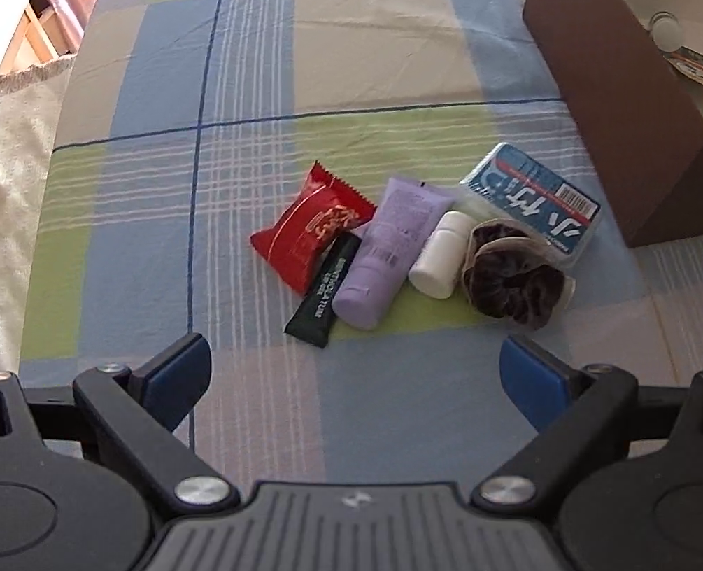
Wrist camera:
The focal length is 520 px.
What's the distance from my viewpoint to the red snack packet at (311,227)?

about 29.5 cm

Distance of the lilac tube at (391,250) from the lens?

about 29.5 cm

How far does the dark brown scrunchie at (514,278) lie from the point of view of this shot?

about 28.2 cm

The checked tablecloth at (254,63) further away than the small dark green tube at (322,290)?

yes

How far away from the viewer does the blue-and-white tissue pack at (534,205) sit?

about 29.9 cm

